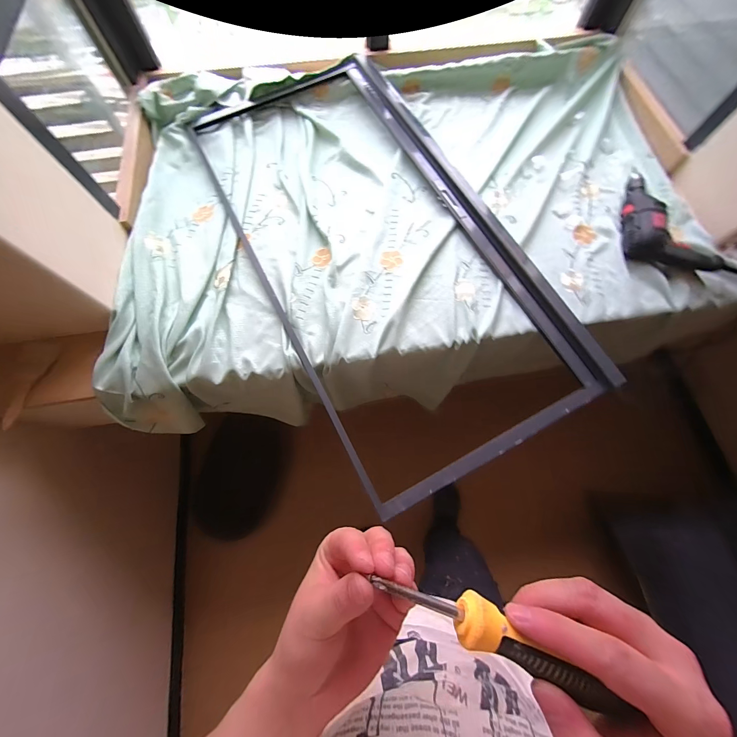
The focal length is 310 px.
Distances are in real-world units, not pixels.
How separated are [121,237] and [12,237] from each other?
24.5 cm

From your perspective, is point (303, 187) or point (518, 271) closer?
point (518, 271)

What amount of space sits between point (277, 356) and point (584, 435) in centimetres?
138.8

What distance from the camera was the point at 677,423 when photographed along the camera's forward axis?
1.14 meters

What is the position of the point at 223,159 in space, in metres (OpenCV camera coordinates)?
(-0.412, -0.595, 0.881)

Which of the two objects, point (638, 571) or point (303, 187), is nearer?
point (303, 187)

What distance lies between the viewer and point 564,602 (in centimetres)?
18.0

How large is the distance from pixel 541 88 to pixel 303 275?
0.96 meters

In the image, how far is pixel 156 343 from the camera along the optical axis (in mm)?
658

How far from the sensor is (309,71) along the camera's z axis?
0.92 m

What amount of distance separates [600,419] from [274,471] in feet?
4.85

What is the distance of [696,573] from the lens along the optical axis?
109.5 cm

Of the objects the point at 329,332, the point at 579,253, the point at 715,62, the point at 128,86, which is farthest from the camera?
the point at 715,62

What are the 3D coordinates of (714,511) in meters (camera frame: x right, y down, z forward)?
(1.136, 0.469, 1.018)

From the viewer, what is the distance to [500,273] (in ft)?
2.44

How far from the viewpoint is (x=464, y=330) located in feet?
2.31

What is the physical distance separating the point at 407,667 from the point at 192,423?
2.249 ft

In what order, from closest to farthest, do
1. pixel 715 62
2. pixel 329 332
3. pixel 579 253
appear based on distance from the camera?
pixel 329 332, pixel 579 253, pixel 715 62

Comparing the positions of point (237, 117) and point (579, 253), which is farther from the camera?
point (237, 117)

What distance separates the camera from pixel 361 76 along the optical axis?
92.5 centimetres

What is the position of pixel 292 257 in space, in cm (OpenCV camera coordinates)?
(-18.6, -27.1, 75.9)

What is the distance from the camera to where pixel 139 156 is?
2.709 ft

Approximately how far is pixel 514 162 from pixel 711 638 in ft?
5.69
